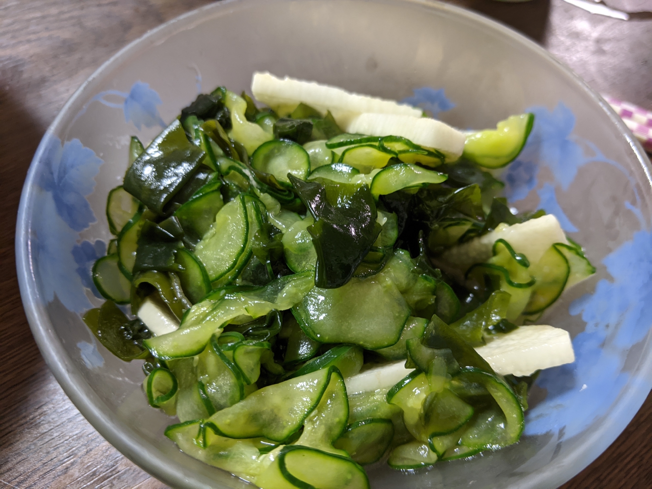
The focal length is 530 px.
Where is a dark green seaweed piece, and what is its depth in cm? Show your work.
Position in the image: (339, 227)
Edge pixels: (333, 184), (345, 282)
Span in the image = √((345 − 333)² + (282 − 184)²) = 99 px
True span ≈ 2.8 cm
Distance from the camera = focal length × true span / span in the image = 530 × 2.8 / 99 = 15.0 cm
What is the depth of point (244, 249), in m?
0.163
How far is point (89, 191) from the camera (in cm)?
19.3
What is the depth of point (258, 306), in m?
0.151
